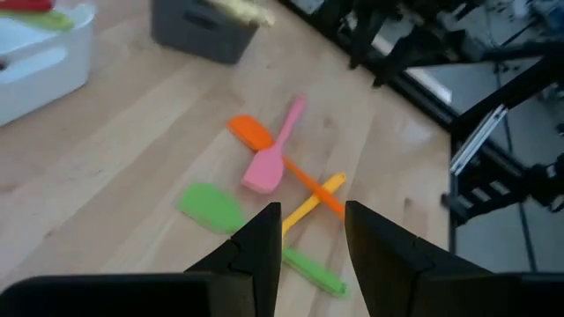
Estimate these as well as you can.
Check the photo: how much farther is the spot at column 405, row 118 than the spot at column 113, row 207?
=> 31.0 cm
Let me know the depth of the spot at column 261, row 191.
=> 30.8 cm
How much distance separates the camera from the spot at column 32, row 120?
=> 25.5 cm
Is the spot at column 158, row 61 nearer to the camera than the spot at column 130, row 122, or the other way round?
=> The spot at column 130, row 122
